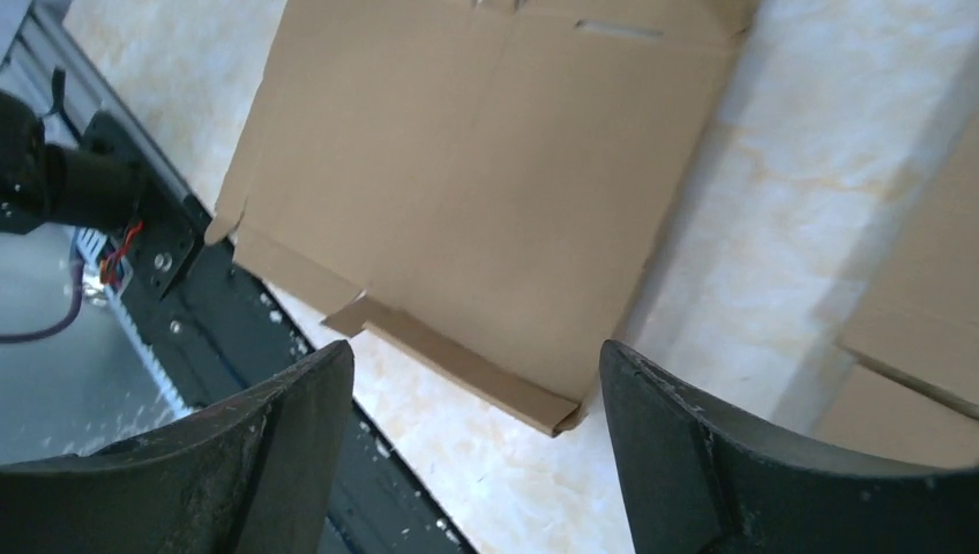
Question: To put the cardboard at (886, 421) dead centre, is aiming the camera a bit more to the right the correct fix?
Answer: Yes

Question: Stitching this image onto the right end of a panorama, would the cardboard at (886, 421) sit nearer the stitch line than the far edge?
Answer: No

